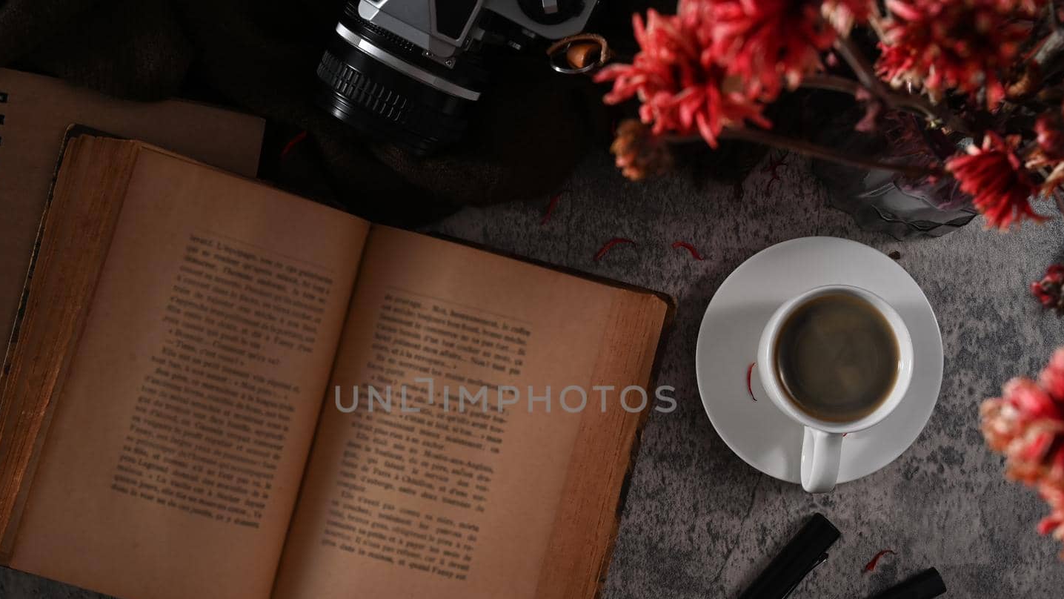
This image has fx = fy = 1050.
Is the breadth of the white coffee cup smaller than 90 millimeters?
Yes

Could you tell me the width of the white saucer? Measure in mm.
Looks like 113 millimeters.

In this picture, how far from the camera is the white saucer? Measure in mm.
The white saucer sits about 477 millimeters away.

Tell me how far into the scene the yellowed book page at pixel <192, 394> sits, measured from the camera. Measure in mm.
About 459 millimeters.

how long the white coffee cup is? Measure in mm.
around 87 millimeters

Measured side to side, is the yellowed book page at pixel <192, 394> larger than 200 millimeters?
No

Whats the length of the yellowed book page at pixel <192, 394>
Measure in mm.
Somewhere around 188 millimeters.

